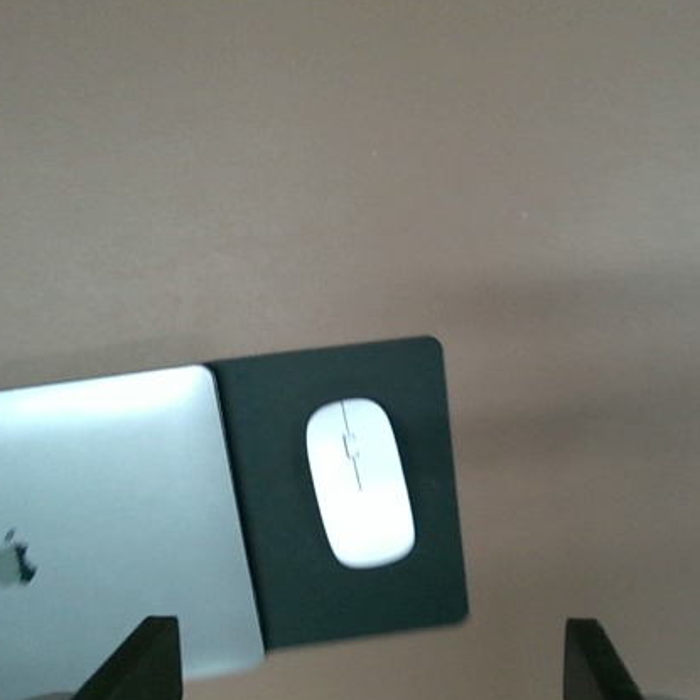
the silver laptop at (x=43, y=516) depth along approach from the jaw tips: 25.2 centimetres
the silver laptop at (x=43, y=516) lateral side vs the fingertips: Left
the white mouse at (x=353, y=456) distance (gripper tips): 26.5 centimetres
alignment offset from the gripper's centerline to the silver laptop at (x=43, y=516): Left 22.9 centimetres / down 3.2 centimetres
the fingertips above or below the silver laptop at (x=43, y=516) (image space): Below
